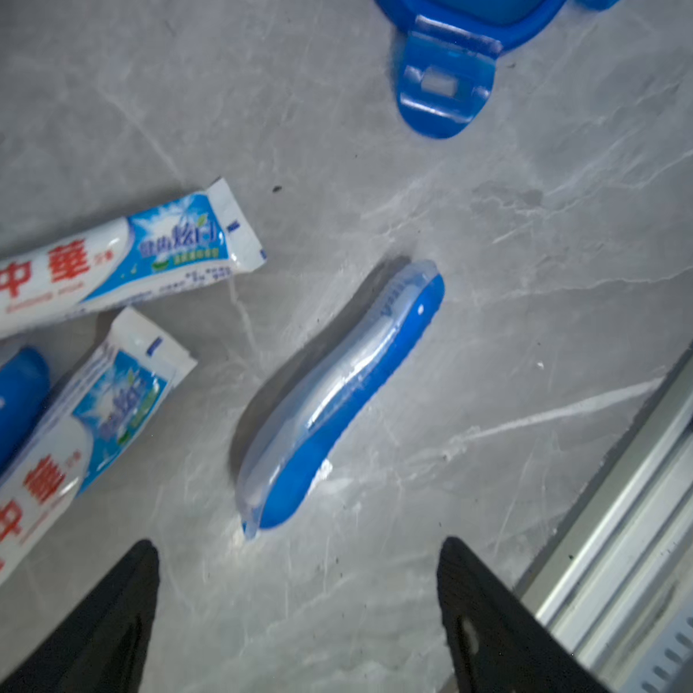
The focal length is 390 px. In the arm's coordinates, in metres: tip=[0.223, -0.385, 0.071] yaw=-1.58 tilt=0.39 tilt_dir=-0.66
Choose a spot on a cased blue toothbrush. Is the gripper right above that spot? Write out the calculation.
Cased blue toothbrush: at (344, 396)
Where the gripper would land: (274, 482)
Gap right in the picture ≈ 0.025 m
Gap up in the picture ≈ 0.025 m
Picture right, in the arm's axes = (cos(yaw), sin(yaw)) = (cos(-1.58), sin(-1.58)) = (-0.009, -1.000)
Picture up, in the arm's axes = (-sin(yaw), cos(yaw)) = (1.000, -0.009)
Move = gap right × picture right + gap up × picture up = 0.025 × (-0.009, -1.000) + 0.025 × (1.000, -0.009) = (0.025, -0.025) m
New position = tip + move = (0.223, -0.385) + (0.025, -0.025) = (0.248, -0.410) m
Distance to move = √(0.025² + (-0.025)²) = 0.035 m
Lined up (within 0.02 m)? 0.035 ≥ 0.02, so no
